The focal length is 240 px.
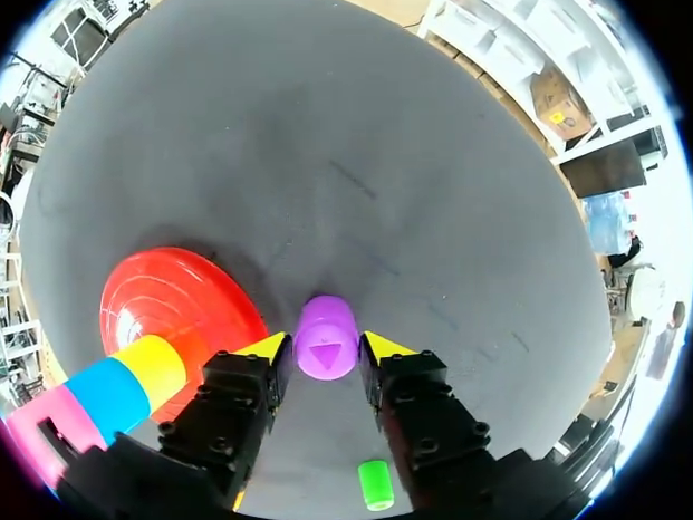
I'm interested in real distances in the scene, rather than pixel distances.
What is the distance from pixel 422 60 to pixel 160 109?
258mm

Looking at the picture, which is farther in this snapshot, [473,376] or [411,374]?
[473,376]

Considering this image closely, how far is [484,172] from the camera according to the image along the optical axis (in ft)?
0.545

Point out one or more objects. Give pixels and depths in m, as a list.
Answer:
- purple cylinder (327, 339): 0.097 m

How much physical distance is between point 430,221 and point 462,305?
7.1cm

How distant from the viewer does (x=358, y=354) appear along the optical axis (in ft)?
0.346

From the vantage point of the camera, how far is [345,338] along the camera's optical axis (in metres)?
0.098

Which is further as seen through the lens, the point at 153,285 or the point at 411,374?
the point at 153,285

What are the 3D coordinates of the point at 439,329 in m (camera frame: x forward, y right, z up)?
(0.167, 0.072, -0.054)

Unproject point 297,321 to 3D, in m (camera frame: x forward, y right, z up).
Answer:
(0.157, -0.034, -0.043)

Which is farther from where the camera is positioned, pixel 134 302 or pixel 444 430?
pixel 134 302

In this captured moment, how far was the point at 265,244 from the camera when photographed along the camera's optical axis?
6.02 inches

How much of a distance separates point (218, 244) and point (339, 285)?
3.57 inches

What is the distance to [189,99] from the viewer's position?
0.457ft

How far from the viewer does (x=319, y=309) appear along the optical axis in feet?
0.400

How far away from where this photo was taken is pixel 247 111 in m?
0.146

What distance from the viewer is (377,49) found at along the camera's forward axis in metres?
0.152
